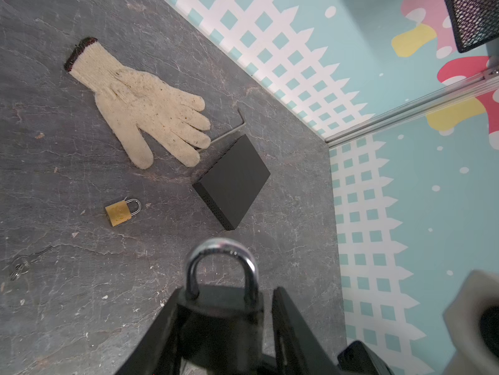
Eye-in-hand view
Would the gripper be moving toward the cream knitted glove if it shifted to the right? True or false?
False.
Getting the small brass padlock at (119, 212) to the black padlock at (221, 313) means moving it which way on screen, right or left?
right
Compared with the black box at (229, 186), is the cream knitted glove on the right or the left in the picture?
left
Hey, in this wrist-cam shot, is the cream knitted glove down or up from the black box at (229, 186)?
up
Compared with the black box at (229, 186), is the black padlock at (221, 313) farther from the camera or closer to it?
closer
Judging by depth from the camera, is the black padlock at (221, 313) farther or closer than the small brass padlock at (119, 212)?
closer
Looking from the black box at (229, 186) in the image, is the black padlock at (221, 313) up or down?
down
On screen, is the small brass padlock at (119, 212) positioned down or up compared with the cream knitted glove?
down
